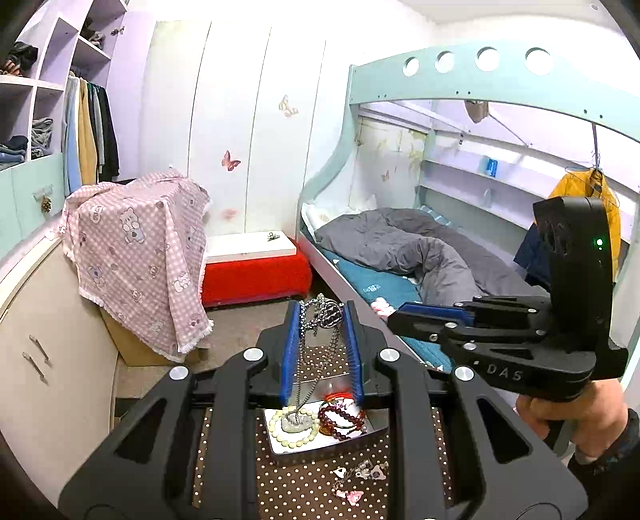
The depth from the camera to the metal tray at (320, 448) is 0.19 meters.
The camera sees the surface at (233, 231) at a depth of 1.60 meters.
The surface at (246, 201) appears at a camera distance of 1.55 meters.
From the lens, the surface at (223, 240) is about 1.49 meters away.
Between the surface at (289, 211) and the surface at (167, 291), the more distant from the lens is the surface at (289, 211).
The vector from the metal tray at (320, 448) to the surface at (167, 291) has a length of 0.84 meters.
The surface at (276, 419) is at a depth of 0.27 meters.
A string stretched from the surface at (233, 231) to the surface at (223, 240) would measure 0.12 meters.
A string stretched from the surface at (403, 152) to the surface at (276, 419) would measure 2.07 meters.
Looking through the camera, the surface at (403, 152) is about 1.89 meters away.
